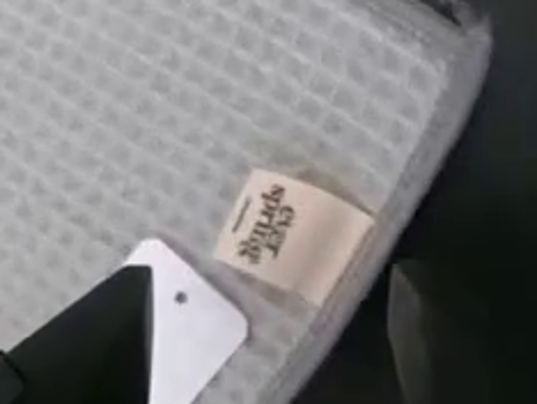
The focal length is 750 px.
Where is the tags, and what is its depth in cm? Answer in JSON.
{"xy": [288, 237], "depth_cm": 17.8}
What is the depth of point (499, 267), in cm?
16.5
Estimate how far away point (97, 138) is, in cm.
19.4
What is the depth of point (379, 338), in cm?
17.2
